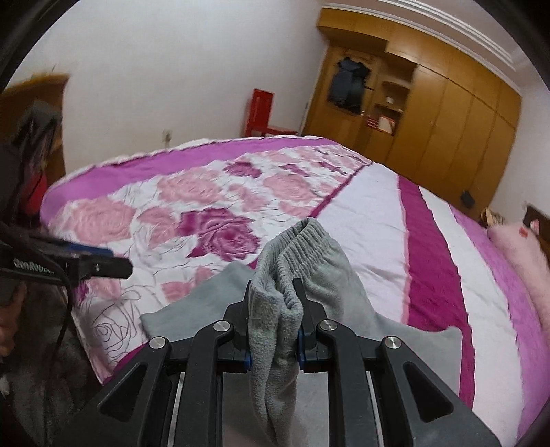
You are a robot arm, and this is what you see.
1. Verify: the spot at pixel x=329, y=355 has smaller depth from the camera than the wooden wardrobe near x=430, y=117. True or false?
True.
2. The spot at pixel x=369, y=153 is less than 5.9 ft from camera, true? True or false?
False.
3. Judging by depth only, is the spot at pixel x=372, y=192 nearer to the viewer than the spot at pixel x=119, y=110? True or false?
True.
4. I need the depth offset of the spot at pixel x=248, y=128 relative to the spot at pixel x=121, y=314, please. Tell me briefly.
6.1 ft, approximately.
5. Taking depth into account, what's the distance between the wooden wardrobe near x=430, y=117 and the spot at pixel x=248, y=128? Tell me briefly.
About 7.2 ft apart.
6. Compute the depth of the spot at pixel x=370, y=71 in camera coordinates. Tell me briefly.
Depth: 7.5 ft.
